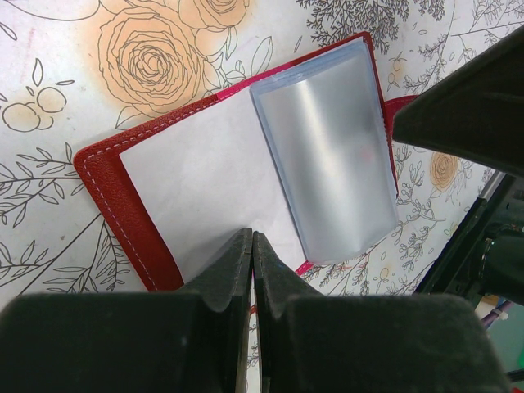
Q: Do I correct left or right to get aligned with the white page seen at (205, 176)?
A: left
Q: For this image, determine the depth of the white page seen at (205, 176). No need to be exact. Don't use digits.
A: five inches
